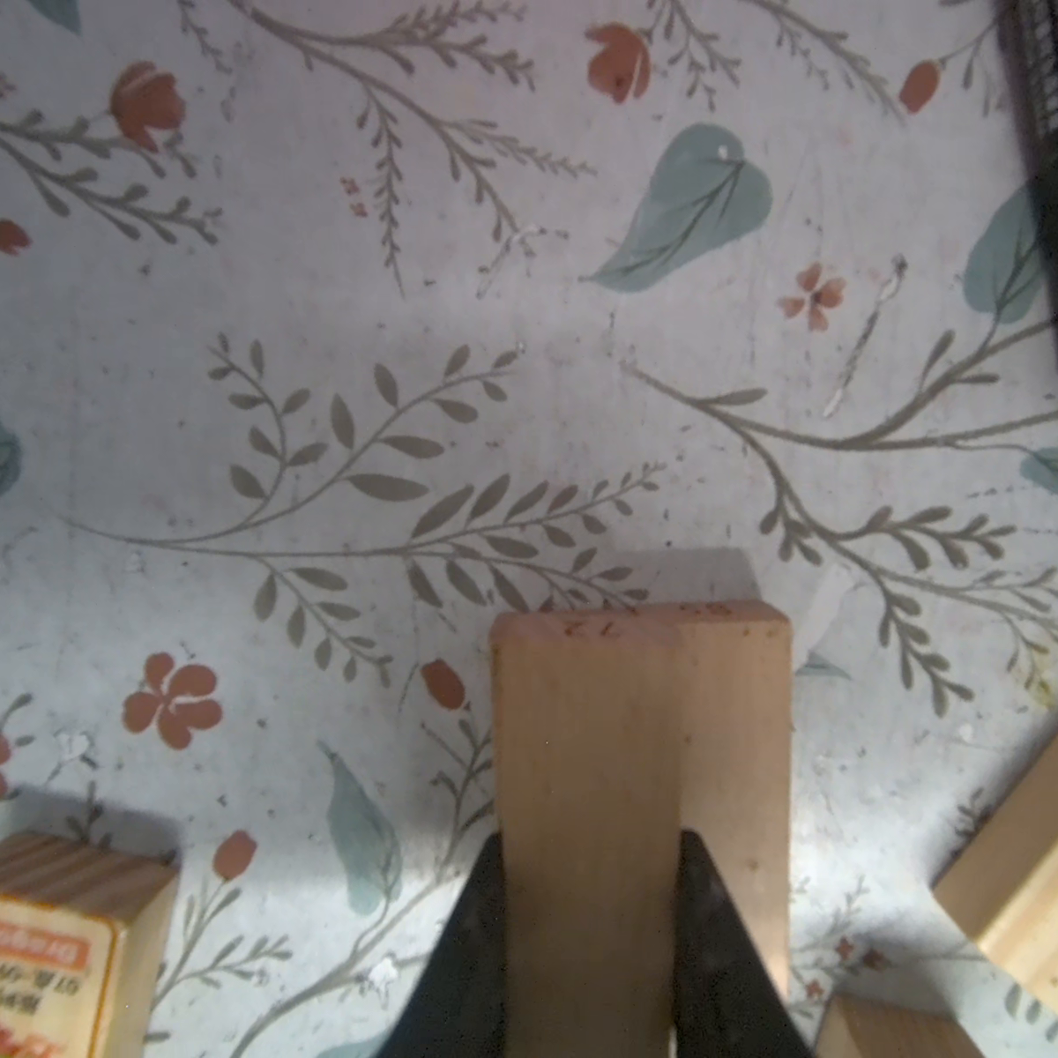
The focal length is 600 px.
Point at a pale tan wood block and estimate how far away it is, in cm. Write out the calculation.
Position in the image: (592, 674)
Endpoints: (502, 835), (679, 835)
Size in pixels = 679 - 502 = 177 px
Physical size: about 2.5 cm
Depth = focal length * physical size / size in pixels = 600 * 2.5 / 177 = 8.5 cm
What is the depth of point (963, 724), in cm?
11.6
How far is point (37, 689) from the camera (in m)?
0.10
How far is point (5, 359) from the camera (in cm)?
10.0
